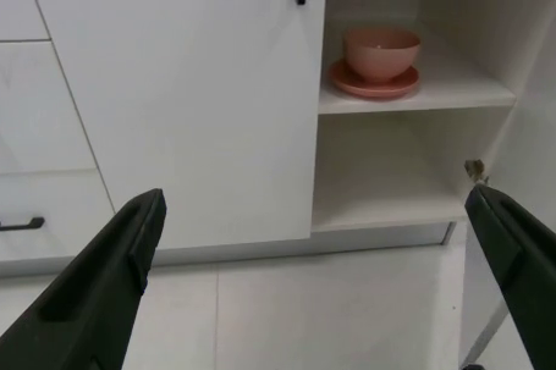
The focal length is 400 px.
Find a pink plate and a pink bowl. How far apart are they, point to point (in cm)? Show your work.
Pink plate: at (385, 90), depth ≈ 70.5 cm
Pink bowl: at (374, 59), depth ≈ 69.8 cm
Gap across the image ≈ 5.7 cm
Depth gap = 70.5 − 69.8 = 0.7 cm
Distance = √(gap across the image² + depth gap²) = √(5.7² + 0.7²) = 5.7 cm
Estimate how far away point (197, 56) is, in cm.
59.5
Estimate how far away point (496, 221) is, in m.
0.112
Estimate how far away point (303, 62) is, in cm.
62.4
